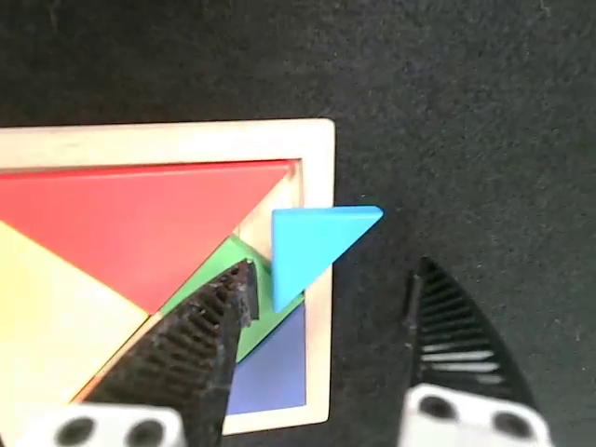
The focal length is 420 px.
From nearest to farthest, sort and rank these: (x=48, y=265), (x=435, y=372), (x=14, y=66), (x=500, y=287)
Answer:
(x=435, y=372), (x=14, y=66), (x=48, y=265), (x=500, y=287)

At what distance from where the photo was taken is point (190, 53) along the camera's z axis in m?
0.13

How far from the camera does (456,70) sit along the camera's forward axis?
0.476 feet

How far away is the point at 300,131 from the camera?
14.0 centimetres

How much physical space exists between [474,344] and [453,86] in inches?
3.65

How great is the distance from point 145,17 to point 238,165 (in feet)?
0.17

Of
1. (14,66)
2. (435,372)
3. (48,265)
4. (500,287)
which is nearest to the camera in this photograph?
(435,372)

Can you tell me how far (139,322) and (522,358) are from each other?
0.17 meters

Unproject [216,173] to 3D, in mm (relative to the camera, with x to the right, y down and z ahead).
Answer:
(-25, -14, 139)

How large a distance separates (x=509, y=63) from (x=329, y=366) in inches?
5.21

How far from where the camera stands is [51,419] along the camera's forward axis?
7.4cm

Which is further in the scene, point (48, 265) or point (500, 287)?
point (500, 287)

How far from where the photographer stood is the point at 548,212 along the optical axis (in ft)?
0.57

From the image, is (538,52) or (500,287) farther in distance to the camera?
(500,287)

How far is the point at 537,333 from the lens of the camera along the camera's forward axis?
195 mm

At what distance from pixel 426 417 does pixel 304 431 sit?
5.20 inches

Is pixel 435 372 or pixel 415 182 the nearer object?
pixel 435 372

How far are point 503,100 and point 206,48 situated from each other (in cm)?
10.4

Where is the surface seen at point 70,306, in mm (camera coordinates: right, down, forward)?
(-77, 31, 147)

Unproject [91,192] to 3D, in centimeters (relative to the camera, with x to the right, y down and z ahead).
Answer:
(-6.4, -0.8, 13.4)

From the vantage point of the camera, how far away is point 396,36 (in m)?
0.14

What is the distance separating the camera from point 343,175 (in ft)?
0.50

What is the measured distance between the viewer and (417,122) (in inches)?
5.89
